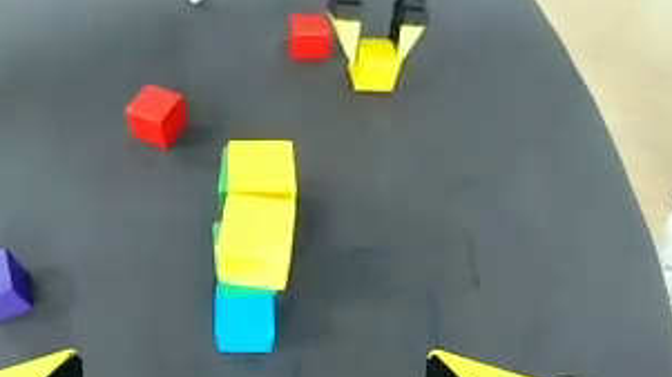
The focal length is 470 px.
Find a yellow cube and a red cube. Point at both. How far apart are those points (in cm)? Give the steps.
Yellow cube: pixel (260, 221), depth: about 19.8 cm
Red cube: pixel (159, 110), depth: about 31.6 cm
Offset across the image: about 10.0 cm
Depth offset = 31.6 - 19.8 = 11.8 cm
Straight-line distance = sqrt(offset across the image^2 + depth offset^2) = sqrt(10.0^2 + 11.8^2) = 15.5 cm
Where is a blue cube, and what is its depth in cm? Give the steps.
Pixel: (244, 311)
Opposite edges: (215, 319), (275, 319)
Apparent span = 275 - 215 = 60 px
True span: about 3.1 cm
Distance from the camera = focal length * true span / apparent span = 470 * 3.1 / 60 = 24.3 cm
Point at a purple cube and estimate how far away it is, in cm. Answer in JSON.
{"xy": [1, 288], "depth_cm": 23.3}
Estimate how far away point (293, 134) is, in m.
0.345
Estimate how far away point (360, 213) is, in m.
0.308
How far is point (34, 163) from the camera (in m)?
0.323
